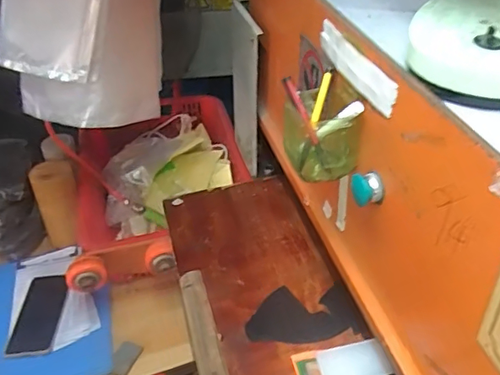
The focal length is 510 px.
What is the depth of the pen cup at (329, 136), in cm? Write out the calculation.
Endpoints: (335, 79), (335, 180)
True span ~ 12.3 cm
Apparent span = 180 - 79 = 101 px
Depth = focal length * true span / apparent span = 510 * 12.3 / 101 = 62.1 cm
